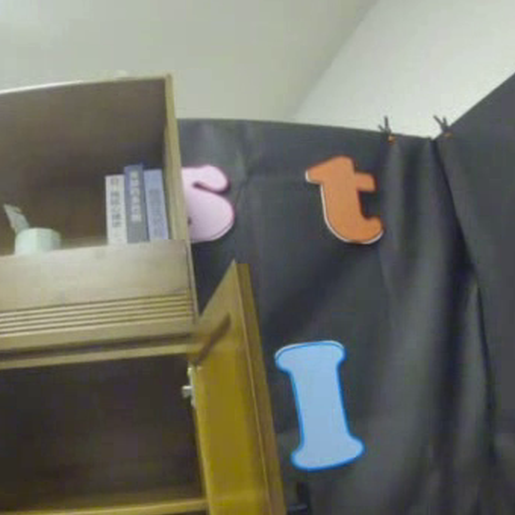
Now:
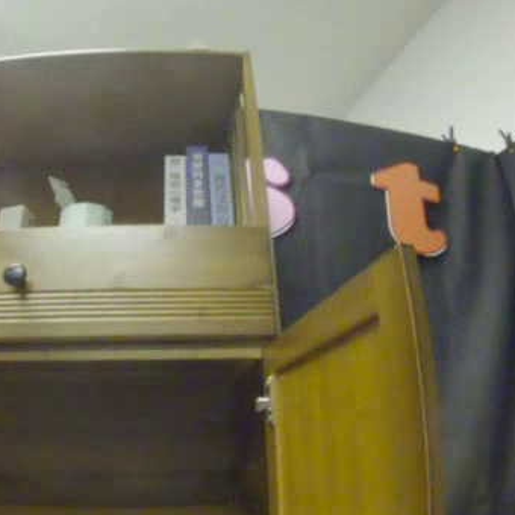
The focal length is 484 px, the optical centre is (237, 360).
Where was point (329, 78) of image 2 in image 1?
[277, 74]
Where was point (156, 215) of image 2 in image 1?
[100, 232]
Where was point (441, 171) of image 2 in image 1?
[376, 162]
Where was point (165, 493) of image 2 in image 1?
[131, 478]
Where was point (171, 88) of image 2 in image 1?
[104, 114]
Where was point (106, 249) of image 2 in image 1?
[49, 271]
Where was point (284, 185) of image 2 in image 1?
[222, 190]
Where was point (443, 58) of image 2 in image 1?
[383, 47]
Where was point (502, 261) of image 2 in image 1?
[438, 242]
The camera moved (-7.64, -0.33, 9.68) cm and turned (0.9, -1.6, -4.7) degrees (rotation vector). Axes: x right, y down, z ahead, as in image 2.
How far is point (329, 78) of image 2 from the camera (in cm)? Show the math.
In image 1: (277, 74)
Lens distortion: too large to triangulate
Depth by eye ≈ 245.9 cm
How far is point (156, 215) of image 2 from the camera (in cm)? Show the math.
In image 1: (100, 232)
Lens distortion: too large to triangulate
Depth by eye ≈ 92.0 cm
